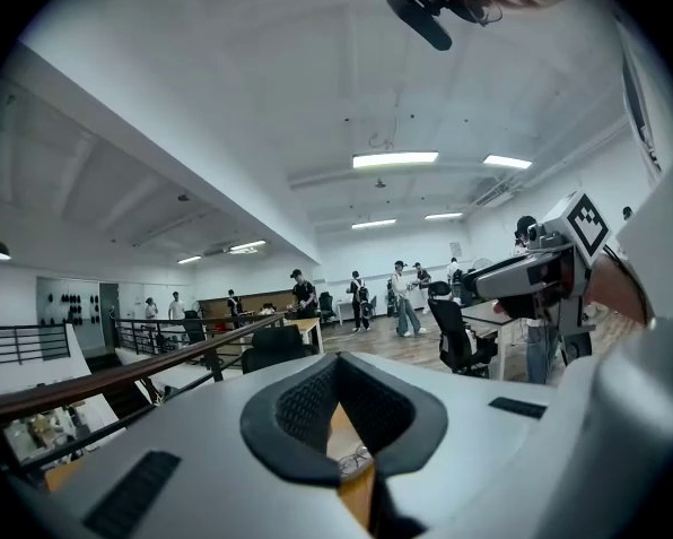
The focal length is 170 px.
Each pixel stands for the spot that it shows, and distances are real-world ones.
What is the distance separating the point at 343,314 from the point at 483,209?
242.26 inches

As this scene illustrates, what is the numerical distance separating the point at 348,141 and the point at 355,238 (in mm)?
3546

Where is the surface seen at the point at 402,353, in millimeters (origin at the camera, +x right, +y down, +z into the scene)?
(1168, 1472, 2721)

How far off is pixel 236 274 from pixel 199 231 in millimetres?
2120

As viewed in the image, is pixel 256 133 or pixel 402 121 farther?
pixel 402 121

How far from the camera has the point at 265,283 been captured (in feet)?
18.58

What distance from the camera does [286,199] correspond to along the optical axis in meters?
2.98

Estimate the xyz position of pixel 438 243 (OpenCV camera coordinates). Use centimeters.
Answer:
(380.4, -97.1, 578.7)

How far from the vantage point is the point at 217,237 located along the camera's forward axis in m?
4.61

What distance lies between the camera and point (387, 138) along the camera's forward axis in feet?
8.22

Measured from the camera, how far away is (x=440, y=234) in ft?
19.06

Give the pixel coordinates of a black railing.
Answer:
[118, 374]

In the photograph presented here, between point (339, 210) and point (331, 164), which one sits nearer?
point (331, 164)

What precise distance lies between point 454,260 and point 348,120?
167.24 inches

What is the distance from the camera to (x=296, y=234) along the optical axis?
3.39 m

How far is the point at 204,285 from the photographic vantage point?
556.5 centimetres

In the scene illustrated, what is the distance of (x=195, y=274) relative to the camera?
5585mm
